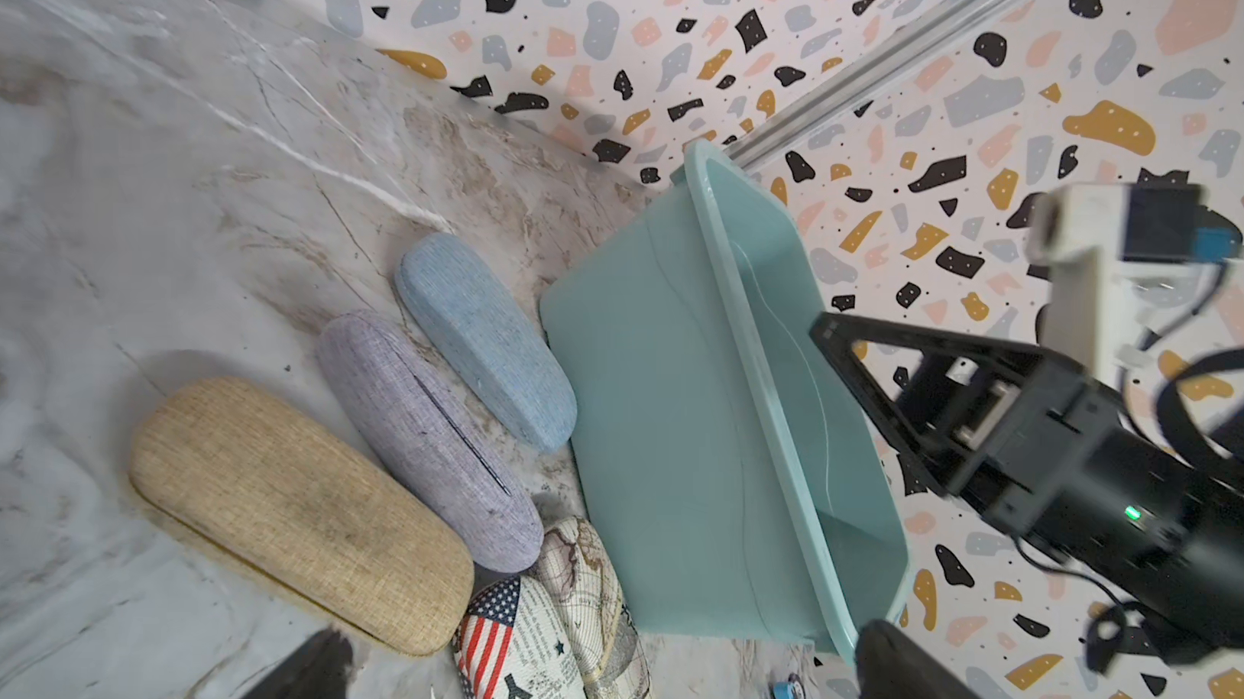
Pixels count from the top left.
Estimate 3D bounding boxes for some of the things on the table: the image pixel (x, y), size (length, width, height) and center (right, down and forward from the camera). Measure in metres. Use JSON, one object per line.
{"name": "printed fabric pouch", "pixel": [423, 435], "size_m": [0.148, 0.027, 0.060], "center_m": [-0.106, 0.053, 0.262]}

